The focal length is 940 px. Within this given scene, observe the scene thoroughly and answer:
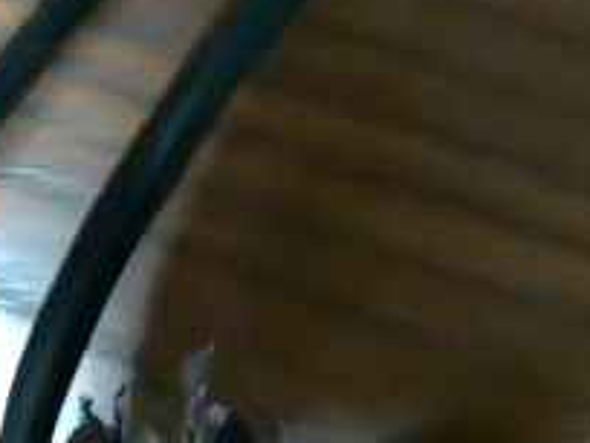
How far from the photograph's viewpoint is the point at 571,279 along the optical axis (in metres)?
0.109

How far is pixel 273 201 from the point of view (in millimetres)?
106

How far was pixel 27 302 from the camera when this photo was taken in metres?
0.107

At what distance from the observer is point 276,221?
0.107 m

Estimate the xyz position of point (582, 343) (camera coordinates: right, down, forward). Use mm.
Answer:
(31, 13, 110)

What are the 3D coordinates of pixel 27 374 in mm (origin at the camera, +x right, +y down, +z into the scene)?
(-31, 18, 107)

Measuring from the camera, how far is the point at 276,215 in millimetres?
107

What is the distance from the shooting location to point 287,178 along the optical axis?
0.106m

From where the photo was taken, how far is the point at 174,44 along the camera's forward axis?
103 millimetres

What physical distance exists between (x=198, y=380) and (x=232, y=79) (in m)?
0.035

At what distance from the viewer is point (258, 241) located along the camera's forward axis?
4.21 inches

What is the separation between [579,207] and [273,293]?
3.4 cm

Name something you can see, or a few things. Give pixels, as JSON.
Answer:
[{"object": "black strand", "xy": [174, 123]}]

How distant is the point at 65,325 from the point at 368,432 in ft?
0.121
